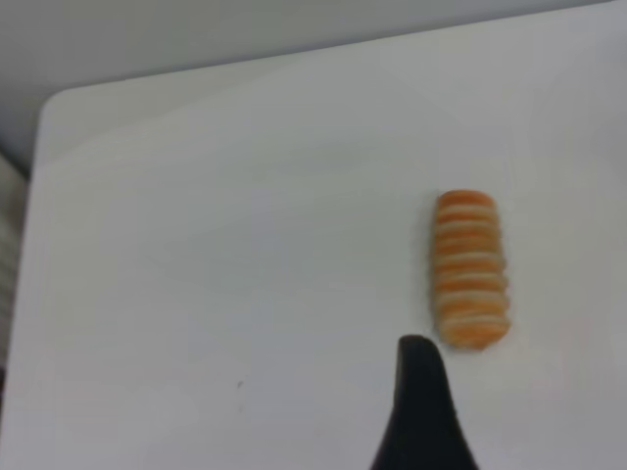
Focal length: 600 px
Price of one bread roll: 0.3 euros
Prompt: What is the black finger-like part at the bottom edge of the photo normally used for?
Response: Gripping objects

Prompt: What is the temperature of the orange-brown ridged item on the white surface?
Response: Can't tell from the photo

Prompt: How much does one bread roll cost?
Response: 0.3 euros

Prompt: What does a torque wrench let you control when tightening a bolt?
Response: It lets you control how much turning force is applied to the bolt.

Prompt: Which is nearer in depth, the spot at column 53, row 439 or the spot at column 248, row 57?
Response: The spot at column 53, row 439, it seems.

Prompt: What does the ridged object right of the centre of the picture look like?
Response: A piece of bread

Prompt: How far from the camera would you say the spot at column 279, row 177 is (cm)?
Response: Somewhere near 61.3 centimeters.

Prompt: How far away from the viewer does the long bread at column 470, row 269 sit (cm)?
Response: The long bread at column 470, row 269 sits about 51.0 centimeters away.

